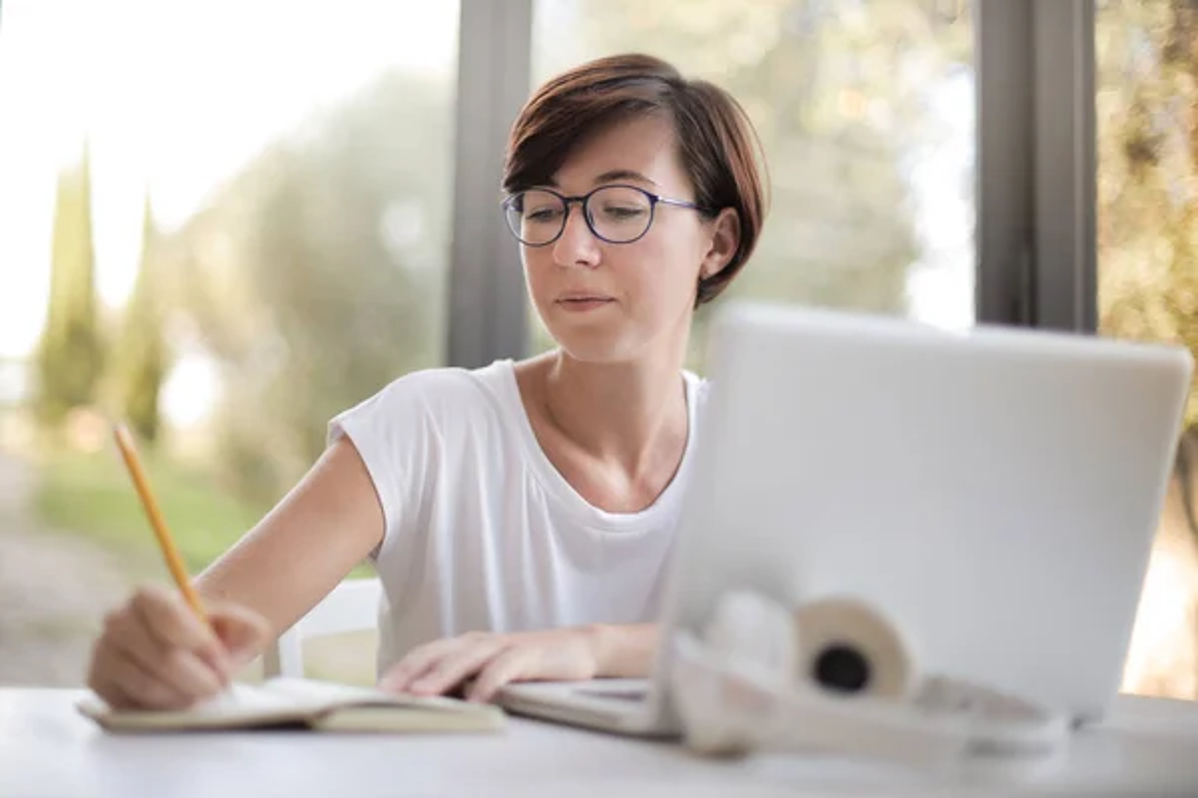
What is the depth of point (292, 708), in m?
0.905
